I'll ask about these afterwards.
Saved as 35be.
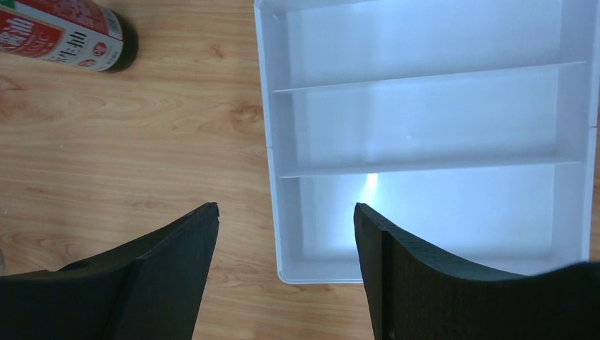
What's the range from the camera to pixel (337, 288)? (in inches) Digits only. 13.2
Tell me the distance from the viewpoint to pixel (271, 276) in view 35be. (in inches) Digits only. 13.6
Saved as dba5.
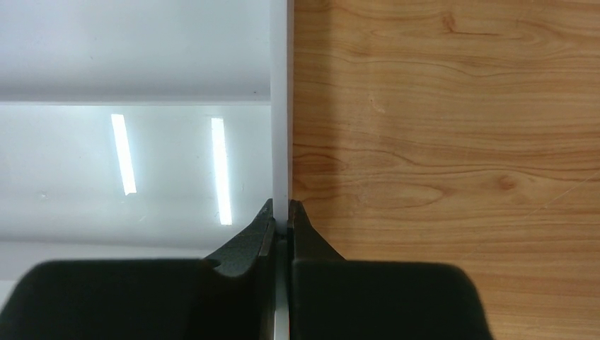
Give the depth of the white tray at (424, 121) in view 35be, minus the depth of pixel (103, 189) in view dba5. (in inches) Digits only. 5.2
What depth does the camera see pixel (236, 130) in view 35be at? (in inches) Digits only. 12.8
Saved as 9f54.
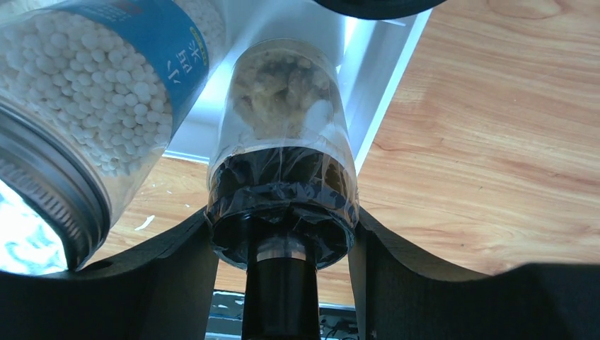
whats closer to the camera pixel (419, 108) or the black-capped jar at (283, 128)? black-capped jar at (283, 128)
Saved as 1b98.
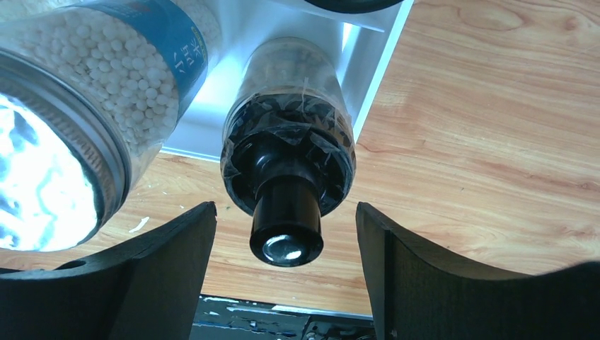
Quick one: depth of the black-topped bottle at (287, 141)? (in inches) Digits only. 4.5
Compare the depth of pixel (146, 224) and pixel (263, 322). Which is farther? pixel (263, 322)
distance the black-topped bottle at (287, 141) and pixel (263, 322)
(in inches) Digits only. 15.0
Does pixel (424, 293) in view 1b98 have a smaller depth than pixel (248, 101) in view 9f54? yep
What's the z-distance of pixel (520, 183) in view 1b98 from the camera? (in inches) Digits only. 10.8
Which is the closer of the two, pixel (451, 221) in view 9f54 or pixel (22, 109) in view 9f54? pixel (22, 109) in view 9f54
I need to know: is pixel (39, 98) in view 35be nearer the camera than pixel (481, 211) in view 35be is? nope
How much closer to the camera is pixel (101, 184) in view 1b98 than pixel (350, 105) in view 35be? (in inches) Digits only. 8.8
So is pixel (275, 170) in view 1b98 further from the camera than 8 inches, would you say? nope
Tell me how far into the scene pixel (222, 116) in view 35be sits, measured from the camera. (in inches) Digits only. 12.8
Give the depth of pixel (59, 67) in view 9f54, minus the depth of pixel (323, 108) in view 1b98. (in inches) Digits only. -1.7
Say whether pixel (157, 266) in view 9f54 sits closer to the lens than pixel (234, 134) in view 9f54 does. yep
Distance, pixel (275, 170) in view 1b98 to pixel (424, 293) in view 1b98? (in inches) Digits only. 2.4
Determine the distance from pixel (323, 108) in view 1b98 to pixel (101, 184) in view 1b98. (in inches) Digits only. 3.2
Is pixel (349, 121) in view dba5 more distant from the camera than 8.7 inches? nope
